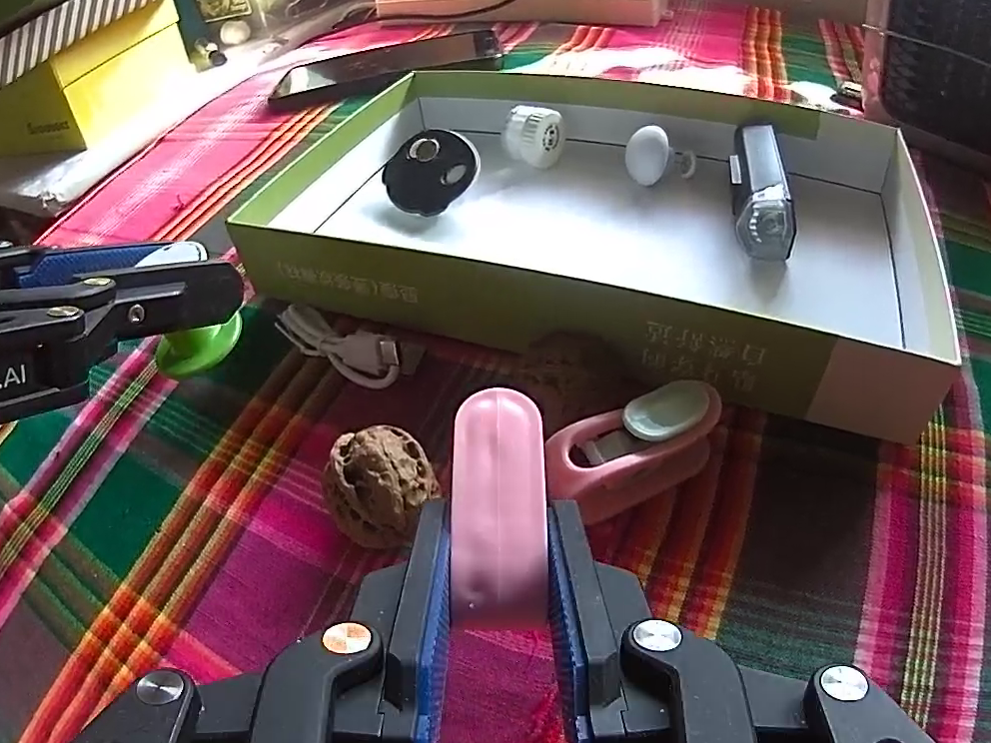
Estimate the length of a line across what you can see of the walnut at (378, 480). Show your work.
True span ≈ 3.0 cm
Opposite edges: (345, 534), (409, 434)
Span in the image = √((409 − 345)² + (534 − 434)²) = 119 px
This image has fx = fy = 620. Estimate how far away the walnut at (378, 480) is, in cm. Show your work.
Distance = focal length × true span / span in the image = 620 × 3.0 / 119 = 15.6 cm
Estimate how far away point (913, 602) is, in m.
0.123
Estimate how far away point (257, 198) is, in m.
0.221
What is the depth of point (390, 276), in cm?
19.0
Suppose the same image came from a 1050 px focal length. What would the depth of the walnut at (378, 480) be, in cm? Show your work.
Distance = focal length × true span / span in the image = 1050 × 3.0 / 119 = 26.5 cm
